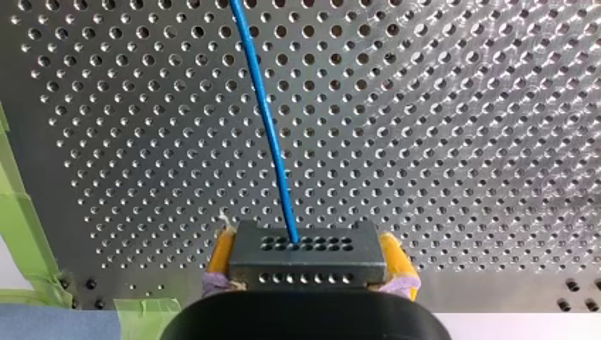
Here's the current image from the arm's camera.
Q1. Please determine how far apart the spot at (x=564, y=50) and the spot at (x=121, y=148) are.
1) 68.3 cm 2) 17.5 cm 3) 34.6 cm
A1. 3)

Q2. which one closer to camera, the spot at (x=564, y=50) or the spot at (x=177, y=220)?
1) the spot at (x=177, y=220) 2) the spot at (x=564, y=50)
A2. 2)

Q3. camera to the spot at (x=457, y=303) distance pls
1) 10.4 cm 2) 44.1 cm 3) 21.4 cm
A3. 2)

